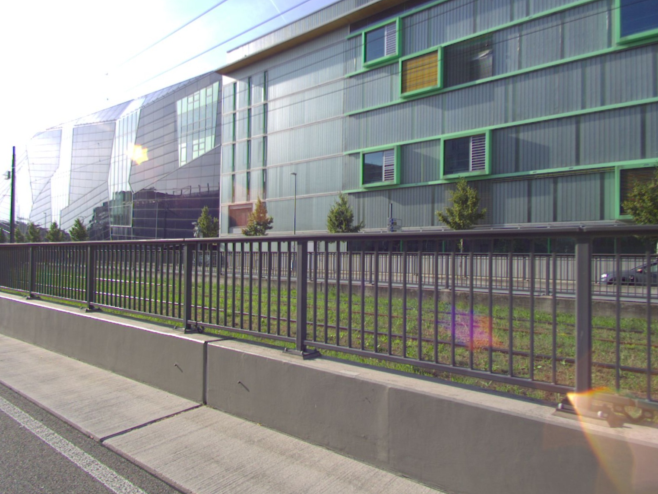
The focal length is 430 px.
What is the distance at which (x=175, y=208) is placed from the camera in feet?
190

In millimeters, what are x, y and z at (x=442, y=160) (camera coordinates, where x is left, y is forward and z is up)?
(-8939, 34848, 6663)

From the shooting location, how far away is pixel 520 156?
32135mm

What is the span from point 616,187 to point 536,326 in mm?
24717

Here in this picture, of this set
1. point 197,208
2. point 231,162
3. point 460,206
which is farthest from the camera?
point 197,208

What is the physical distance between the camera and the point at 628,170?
27.9 m

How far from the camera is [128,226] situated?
65295mm

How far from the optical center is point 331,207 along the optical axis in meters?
42.2

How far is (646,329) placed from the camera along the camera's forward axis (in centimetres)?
857

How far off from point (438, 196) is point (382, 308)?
26560 mm

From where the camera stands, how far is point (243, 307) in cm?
994

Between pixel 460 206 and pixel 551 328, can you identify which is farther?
pixel 460 206

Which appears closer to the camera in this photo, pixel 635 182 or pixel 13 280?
pixel 13 280

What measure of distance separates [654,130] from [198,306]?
1175 inches

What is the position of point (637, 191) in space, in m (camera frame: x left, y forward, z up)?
(-18.67, 27.64, 3.29)

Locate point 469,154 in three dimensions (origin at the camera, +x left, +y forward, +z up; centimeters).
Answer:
(-1065, 3374, 689)

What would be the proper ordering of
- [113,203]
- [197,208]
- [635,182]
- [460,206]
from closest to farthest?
[635,182], [460,206], [197,208], [113,203]

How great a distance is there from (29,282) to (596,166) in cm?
3189

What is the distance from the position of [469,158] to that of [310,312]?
27525 millimetres

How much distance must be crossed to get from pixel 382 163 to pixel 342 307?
28646 millimetres

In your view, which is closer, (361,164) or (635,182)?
(635,182)

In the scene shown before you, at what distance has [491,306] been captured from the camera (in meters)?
11.3

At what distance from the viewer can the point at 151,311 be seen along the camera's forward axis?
9.19m
